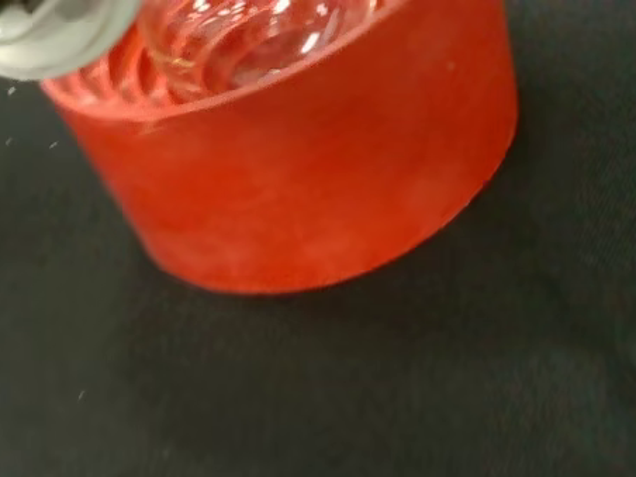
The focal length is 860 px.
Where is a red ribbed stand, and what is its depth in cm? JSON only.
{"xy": [294, 182], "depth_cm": 15.9}
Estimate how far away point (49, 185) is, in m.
0.239
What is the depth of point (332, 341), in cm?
17.2
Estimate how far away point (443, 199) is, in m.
0.172
